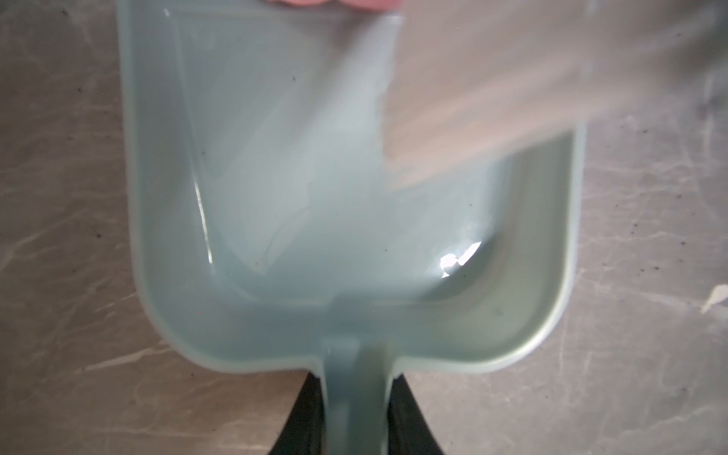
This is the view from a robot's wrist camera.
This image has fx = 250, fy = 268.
From this vantage point, how far off is the dustpan at 315,197? Answer in millimeters.

Estimated at 89mm.

What is the distance between the dustpan at 315,197 and the spot at pixel 325,102, measured point to point? Answer in millimeters.

Straight line: 29mm.

What's the range from the camera to the spot at pixel 133,436? Answer in millimeters.

Close to 103mm.

Say how far the spot at pixel 355,70 is from the spot at pixel 85,400. Answer in millimeters.

Best guess: 155mm.

how far away is the spot at pixel 85,400 from the camera in this shot
Answer in millimeters.

Around 100mm.

Please estimate how far the spot at pixel 133,436 lies from the spot at pixel 650,434. Answer in millimeters.

The distance is about 218mm.

If I'm looking through this camera, how far away is the spot at pixel 72,57? Answer in millimeters.

About 81mm from the camera.

What's the camera depth reading for the spot at pixel 355,70? Answer in millimeters.

Approximately 83mm.

